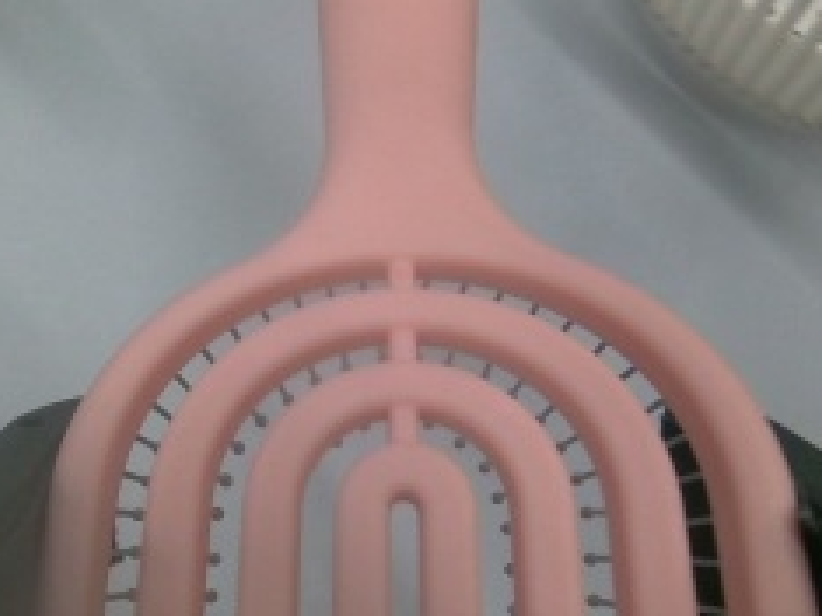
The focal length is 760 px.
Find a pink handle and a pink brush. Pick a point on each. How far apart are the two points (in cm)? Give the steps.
Pink handle: pixel (397, 15), depth ≈ 8.8 cm
Pink brush: pixel (505, 337), depth ≈ 7.6 cm
Offset in the image plane ≈ 3.9 cm
Depth offset = 8.8 − 7.6 = 1.2 cm
Distance = √(offset in the image plane² + depth offset²) = √(3.9² + 1.2²) = 4.1 cm
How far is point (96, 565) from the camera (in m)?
0.07
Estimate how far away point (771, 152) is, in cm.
23.0
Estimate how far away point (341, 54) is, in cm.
8.9
